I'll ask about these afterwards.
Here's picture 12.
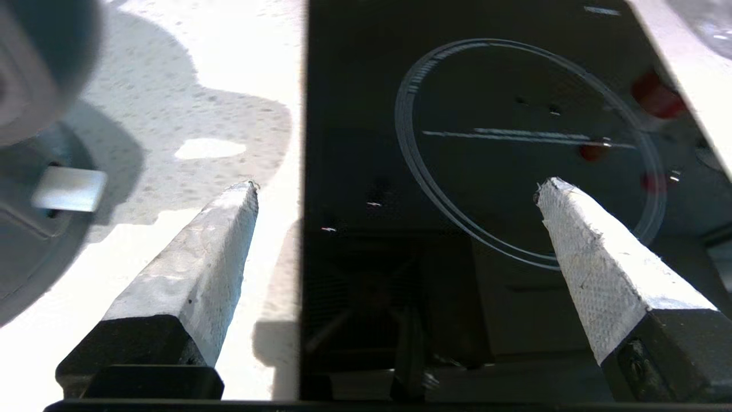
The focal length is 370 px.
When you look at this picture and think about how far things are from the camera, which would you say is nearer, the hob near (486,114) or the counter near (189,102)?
The counter.
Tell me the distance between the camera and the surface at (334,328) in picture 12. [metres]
~0.176 meters.
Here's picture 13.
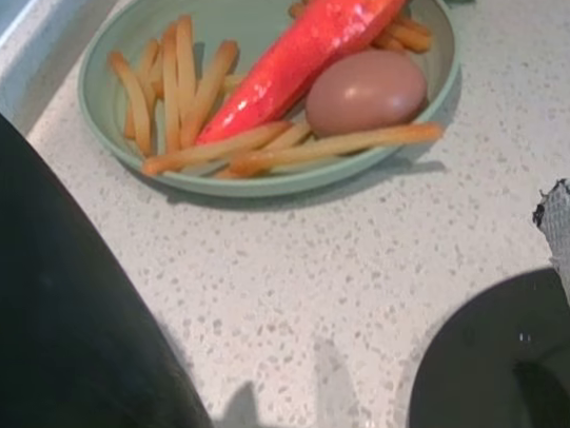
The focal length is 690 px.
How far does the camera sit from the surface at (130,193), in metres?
~0.335 meters.
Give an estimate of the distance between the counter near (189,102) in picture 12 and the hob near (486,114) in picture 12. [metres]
~0.194 meters.
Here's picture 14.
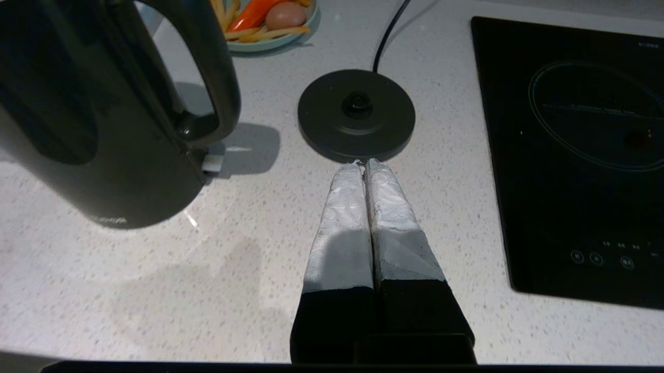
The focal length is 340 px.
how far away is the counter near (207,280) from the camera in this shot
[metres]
~0.307 meters.
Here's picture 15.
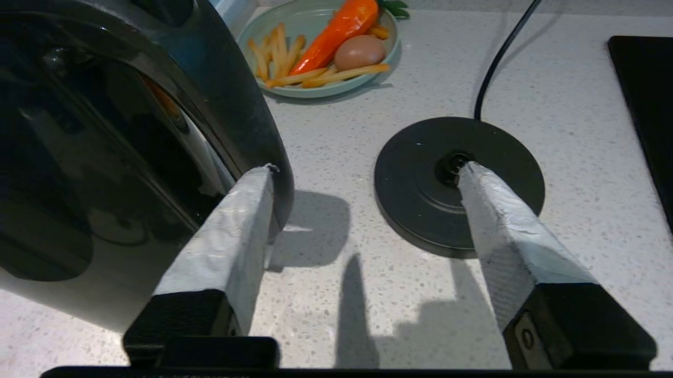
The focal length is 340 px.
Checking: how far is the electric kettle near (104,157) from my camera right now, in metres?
~0.134 meters.
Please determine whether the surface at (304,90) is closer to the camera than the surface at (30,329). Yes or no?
No.
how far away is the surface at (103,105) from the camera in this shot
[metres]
~0.123 meters.
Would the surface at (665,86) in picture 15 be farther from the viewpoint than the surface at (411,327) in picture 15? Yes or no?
Yes.
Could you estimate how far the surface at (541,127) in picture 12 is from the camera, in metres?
~0.263 meters.
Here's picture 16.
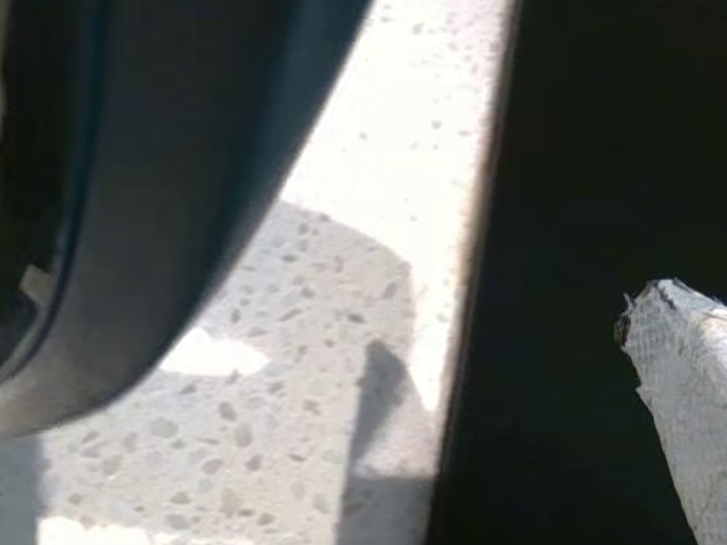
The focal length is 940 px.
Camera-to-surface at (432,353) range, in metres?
~0.192 meters.
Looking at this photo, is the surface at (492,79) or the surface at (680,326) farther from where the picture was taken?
The surface at (492,79).
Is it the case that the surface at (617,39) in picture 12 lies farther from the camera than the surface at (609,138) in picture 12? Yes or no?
Yes.
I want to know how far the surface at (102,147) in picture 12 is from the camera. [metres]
~0.198 meters.
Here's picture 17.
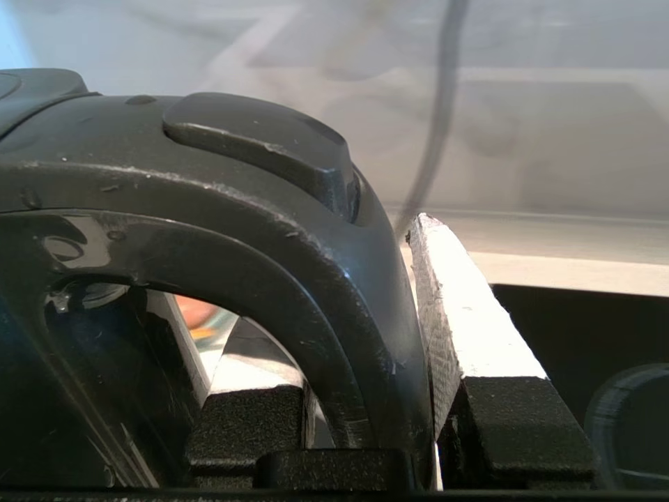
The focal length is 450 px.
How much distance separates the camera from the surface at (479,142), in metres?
~0.444 meters.
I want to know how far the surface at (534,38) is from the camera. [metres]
~0.384 meters.
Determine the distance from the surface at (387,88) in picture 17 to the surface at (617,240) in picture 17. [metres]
~0.285 meters.
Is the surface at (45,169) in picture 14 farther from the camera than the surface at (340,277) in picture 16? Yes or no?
Yes.
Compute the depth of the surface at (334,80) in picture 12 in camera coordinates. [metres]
~0.244 meters.
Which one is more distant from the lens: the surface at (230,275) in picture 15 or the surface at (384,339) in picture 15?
The surface at (384,339) in picture 15.
